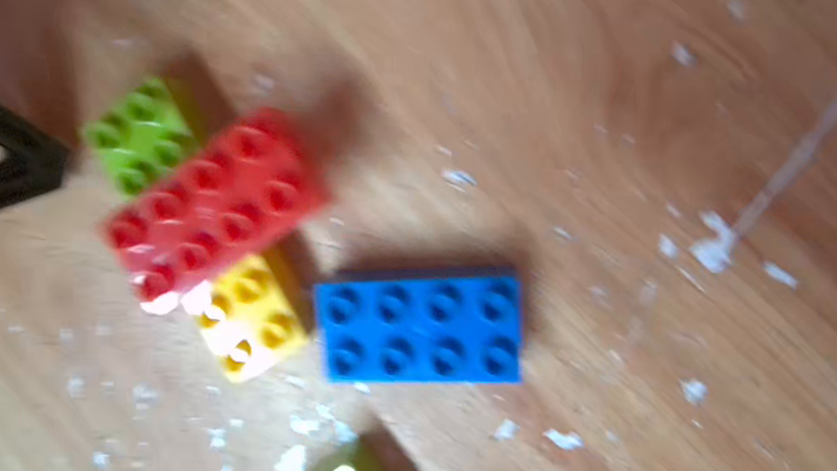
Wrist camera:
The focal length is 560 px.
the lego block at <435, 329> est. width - 3.1cm
